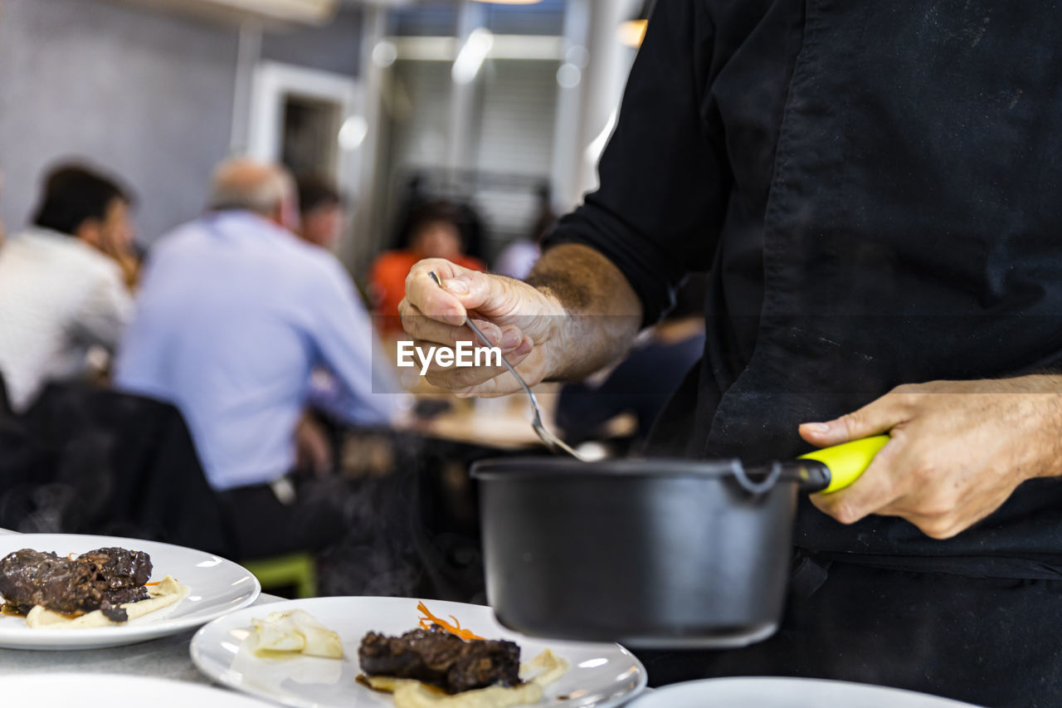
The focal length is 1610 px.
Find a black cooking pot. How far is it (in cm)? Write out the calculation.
Position in the image: (648, 544)
Edges: (485, 560), (864, 468)
Size in the image = sqrt((864 - 485)^2 + (560 - 468)^2) = 390 px
True size: about 19.5 cm
Distance = focal length * true size / size in the image = 1610 * 19.5 / 390 = 80.5 cm
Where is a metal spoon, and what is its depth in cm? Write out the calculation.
Position in the image: (530, 394)
Edges: (432, 271), (583, 461)
Size in the image = sqrt((583 - 432)^2 + (461 - 271)^2) = 243 px
True size: about 16.3 cm
Distance = focal length * true size / size in the image = 1610 * 16.3 / 243 = 108.0 cm
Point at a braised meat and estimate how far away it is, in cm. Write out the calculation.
Position in the image: (440, 659)
Edges: (358, 651), (519, 666)
Size in the image = sqrt((519 - 358)^2 + (666 - 651)^2) = 162 px
True size: about 9.7 cm
Distance = focal length * true size / size in the image = 1610 * 9.7 / 162 = 96.4 cm
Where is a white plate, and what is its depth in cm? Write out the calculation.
Position in the image: (786, 695)
Edges: (626, 705), (967, 705)
Size in the image = 967 - 626 = 341 px
True size: about 20.4 cm
Distance = focal length * true size / size in the image = 1610 * 20.4 / 341 = 96.3 cm
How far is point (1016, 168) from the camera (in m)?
1.118
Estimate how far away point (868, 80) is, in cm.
116.9
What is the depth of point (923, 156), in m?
1.140
